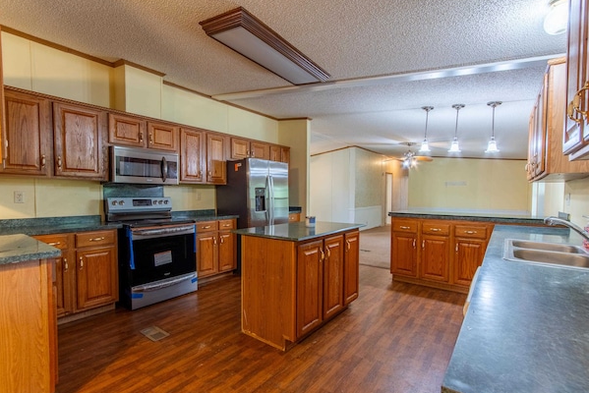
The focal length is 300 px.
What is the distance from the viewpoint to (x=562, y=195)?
348cm

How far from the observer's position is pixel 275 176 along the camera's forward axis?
4.62 meters

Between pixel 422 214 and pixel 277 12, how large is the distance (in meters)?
2.87

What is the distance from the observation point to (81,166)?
291 cm

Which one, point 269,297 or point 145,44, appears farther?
point 145,44

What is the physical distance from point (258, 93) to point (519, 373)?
13.2ft

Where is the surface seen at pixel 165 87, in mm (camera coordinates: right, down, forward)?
(-1630, -1375, 3838)

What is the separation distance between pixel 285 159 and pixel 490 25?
3.54 metres

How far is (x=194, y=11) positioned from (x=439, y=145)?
24.2 feet

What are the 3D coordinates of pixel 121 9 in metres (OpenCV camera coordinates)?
(-1.30, -1.41, 2.30)

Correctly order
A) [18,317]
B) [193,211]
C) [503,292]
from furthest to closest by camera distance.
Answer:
1. [193,211]
2. [18,317]
3. [503,292]

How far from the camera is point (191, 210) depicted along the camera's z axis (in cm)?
422

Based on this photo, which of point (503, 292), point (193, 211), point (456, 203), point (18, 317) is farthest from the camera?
point (456, 203)

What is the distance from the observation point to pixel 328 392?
5.98ft

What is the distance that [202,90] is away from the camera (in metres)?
4.14

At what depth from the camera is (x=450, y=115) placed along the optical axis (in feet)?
16.4

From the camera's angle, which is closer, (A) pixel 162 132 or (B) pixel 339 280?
(B) pixel 339 280

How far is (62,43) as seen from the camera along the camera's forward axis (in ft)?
9.50

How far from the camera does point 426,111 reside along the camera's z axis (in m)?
4.78

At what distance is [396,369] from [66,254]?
2878 mm

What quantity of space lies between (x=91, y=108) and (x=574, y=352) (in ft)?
12.2

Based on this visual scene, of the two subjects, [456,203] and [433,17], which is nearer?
[433,17]

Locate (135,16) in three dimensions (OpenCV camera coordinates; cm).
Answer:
(-124, -141, 238)
